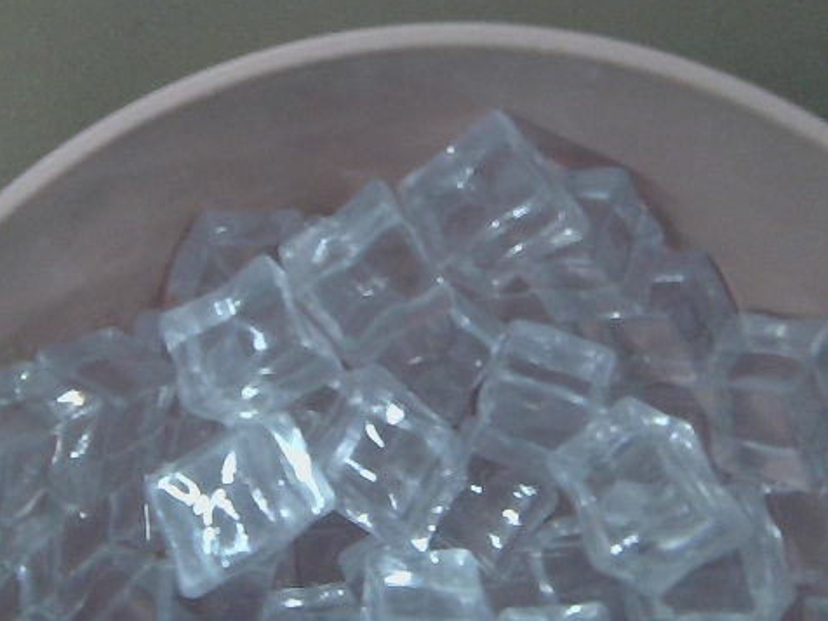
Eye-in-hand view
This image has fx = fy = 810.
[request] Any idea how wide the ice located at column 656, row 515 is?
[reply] 27 mm.
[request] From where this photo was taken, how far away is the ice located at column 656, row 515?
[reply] 150 mm.
